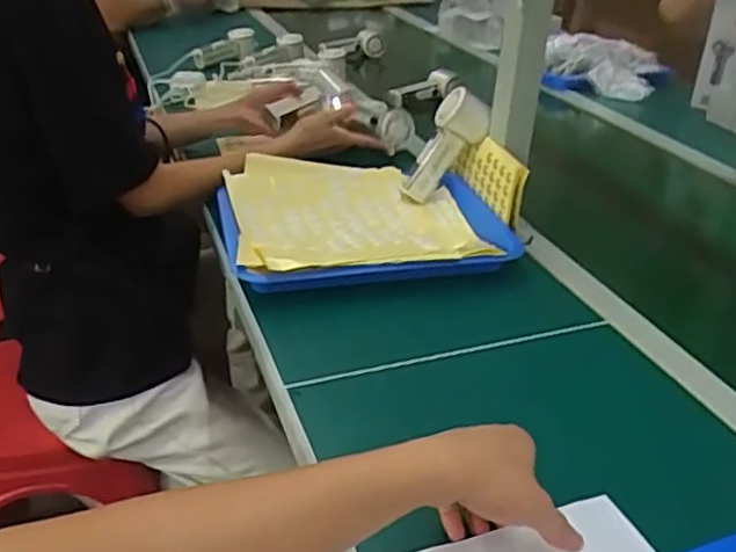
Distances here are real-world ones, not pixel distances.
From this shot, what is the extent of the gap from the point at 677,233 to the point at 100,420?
4.281ft

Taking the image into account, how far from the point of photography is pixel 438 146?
953mm

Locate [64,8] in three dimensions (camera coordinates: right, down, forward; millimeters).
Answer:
(-356, -313, 850)

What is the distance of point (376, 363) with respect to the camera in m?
0.692

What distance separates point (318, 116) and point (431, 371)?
0.519 metres

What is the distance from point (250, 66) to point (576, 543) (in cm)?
124.9

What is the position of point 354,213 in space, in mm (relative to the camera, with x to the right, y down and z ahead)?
(-19, -87, 1011)

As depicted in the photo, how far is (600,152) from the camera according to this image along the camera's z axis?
1.609 meters

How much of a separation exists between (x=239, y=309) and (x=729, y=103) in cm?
99.8

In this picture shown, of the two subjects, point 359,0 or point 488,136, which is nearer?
point 488,136

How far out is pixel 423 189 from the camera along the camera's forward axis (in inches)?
38.67

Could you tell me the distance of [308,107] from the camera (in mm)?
1098

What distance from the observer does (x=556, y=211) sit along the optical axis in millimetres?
1838

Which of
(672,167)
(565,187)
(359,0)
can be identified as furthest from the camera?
(359,0)

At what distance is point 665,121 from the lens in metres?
1.468

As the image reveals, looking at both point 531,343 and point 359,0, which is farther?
point 359,0

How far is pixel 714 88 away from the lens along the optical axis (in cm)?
134.3

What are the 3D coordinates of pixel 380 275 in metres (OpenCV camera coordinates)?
(0.014, -0.001, 0.800)

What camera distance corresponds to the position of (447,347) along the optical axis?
71.7 centimetres

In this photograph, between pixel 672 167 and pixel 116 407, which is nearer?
pixel 116 407

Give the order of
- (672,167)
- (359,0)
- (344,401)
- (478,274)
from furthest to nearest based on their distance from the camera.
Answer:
(359,0) → (672,167) → (478,274) → (344,401)

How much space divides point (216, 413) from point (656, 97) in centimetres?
106.9

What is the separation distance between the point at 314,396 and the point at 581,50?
112.8 cm
